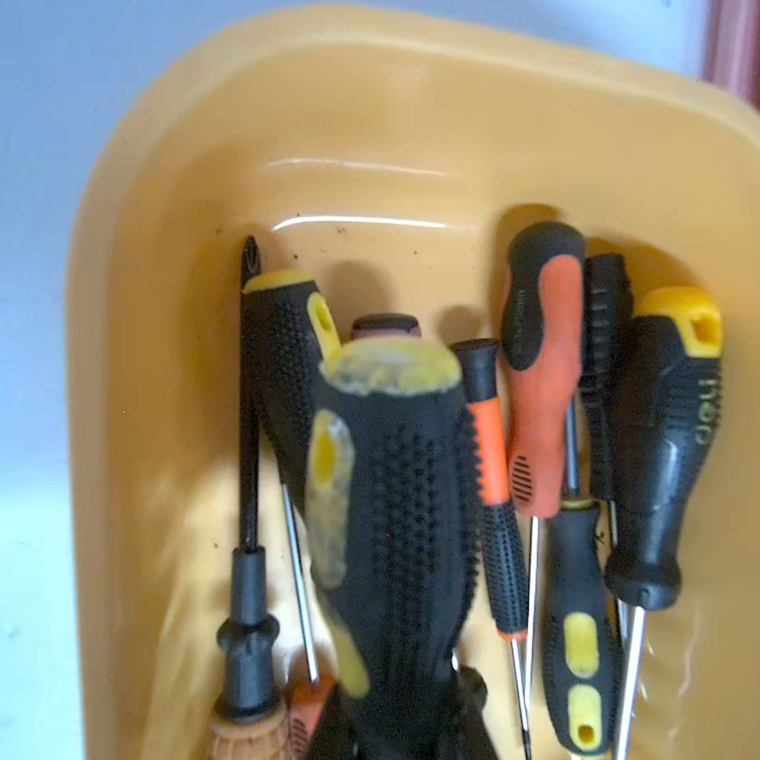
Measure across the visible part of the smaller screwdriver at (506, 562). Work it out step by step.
Physical size ≈ 13.0 cm
Opposite edges: (473, 339), (530, 723)
Size in the image = √((530 − 473)² + (723 − 339)²) = 388 px
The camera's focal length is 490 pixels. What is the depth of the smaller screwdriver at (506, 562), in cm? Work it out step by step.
Depth = focal length × physical size ÷ size in the image = 490 × 13.0 ÷ 388 = 16.4 cm
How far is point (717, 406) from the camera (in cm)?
13.3
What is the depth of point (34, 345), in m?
0.13
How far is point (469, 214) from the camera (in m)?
0.15
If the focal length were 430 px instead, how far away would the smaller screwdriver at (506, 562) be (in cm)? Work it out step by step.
Depth = focal length × physical size ÷ size in the image = 430 × 13.0 ÷ 388 = 14.4 cm
